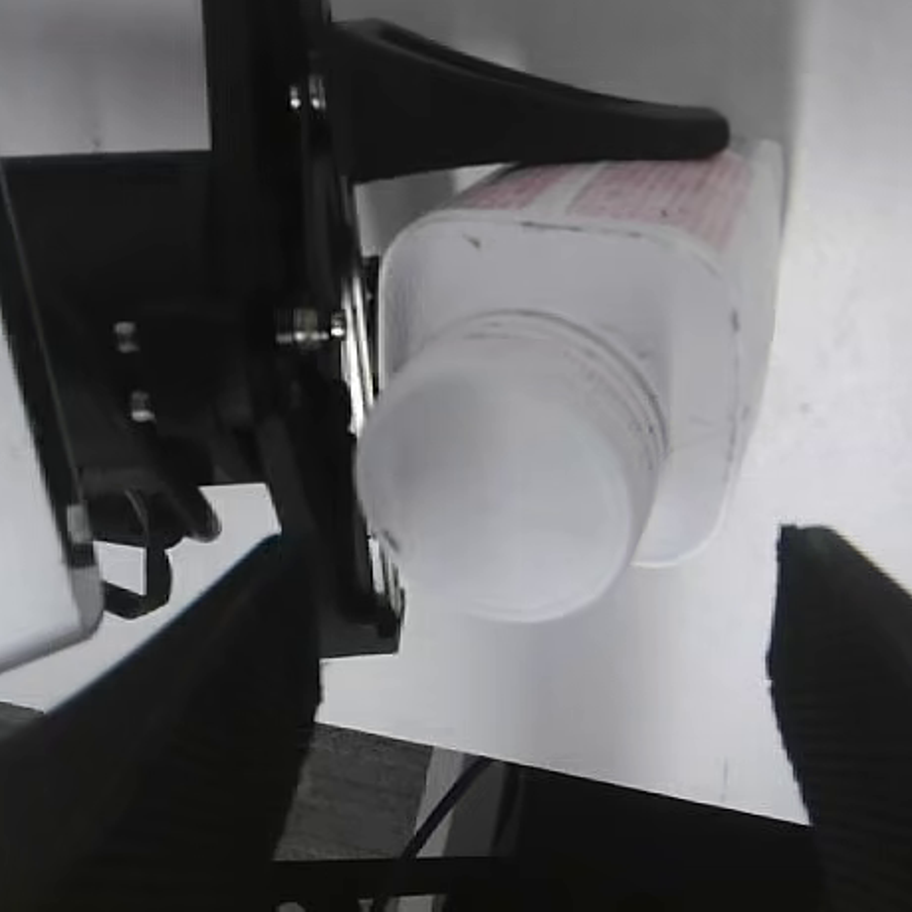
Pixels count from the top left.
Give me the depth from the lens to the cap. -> Roughly 0.120 metres
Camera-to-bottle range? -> Roughly 0.133 metres
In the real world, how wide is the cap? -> Roughly 0.037 metres
